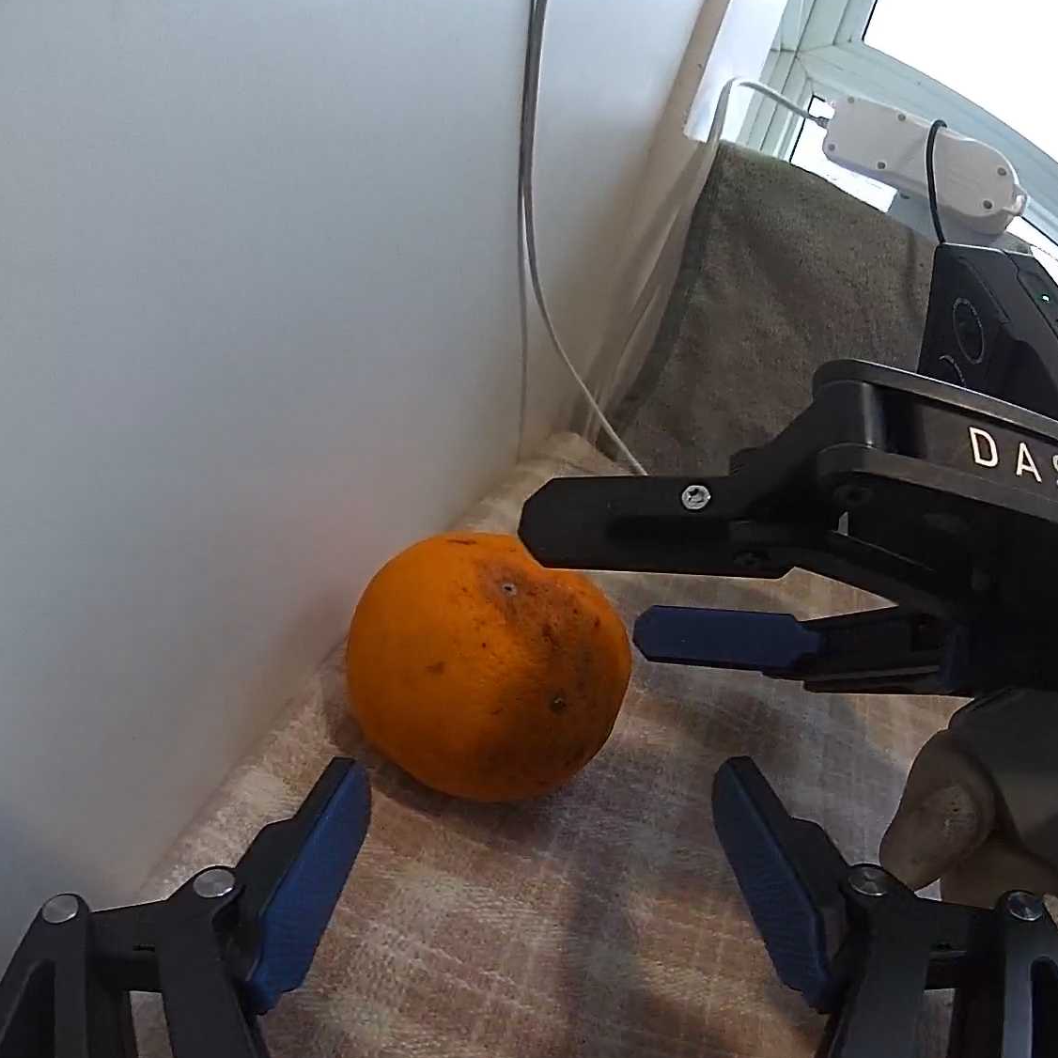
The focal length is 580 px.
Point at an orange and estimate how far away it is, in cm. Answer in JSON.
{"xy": [488, 669], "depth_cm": 12.6}
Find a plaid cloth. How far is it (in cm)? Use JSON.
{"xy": [540, 1008], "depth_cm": 10.9}
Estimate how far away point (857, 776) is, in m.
0.190
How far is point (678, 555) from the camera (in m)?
0.102
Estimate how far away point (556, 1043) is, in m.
0.103
